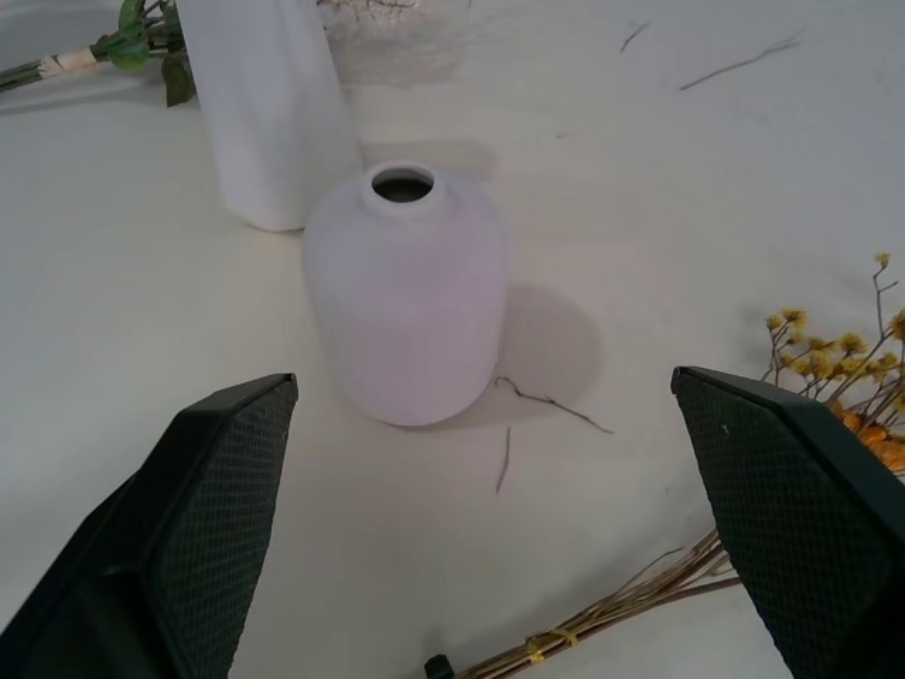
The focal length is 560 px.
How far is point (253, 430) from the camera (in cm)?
8.3
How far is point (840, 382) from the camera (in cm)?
23.4
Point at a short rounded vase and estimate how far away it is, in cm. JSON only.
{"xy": [406, 244], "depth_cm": 17.5}
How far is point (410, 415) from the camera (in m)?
0.228
